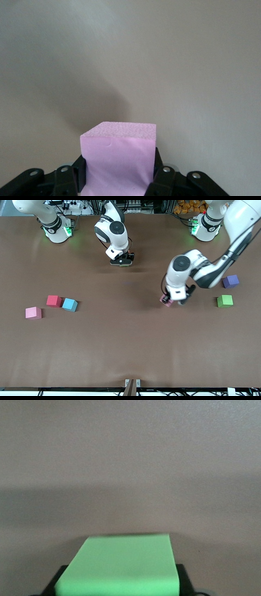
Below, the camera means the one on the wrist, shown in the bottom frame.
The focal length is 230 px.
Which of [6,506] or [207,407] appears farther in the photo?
[6,506]

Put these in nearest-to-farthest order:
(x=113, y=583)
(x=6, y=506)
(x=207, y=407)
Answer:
(x=113, y=583), (x=207, y=407), (x=6, y=506)

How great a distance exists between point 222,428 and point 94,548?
123 millimetres

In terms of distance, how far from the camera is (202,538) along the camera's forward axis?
182 mm

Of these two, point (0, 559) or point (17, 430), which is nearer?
point (17, 430)

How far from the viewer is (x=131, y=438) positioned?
0.547 ft

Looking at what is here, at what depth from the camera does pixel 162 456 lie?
0.17 m

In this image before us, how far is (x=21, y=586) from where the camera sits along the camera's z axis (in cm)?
20.1

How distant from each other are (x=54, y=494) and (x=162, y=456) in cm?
8.8

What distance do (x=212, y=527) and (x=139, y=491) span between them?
6.4 cm

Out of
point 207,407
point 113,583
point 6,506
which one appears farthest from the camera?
point 6,506

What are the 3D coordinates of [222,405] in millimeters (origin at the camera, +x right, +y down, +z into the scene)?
(65, -65, 157)

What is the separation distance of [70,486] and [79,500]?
12mm

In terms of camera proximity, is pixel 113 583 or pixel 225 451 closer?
pixel 113 583

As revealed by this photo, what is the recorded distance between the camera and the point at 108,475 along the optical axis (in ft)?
0.57

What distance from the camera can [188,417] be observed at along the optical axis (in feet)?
0.53

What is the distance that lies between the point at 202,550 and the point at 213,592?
0.04 m

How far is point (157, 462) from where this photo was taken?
17.0 cm

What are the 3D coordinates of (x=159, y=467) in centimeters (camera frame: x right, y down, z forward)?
(2.2, -2.2, 17.0)

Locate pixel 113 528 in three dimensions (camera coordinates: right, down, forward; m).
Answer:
(-0.013, 0.024, 0.184)

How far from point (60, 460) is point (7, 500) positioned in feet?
0.18

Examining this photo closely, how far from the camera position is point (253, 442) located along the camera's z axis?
0.531 feet

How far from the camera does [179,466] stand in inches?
6.67
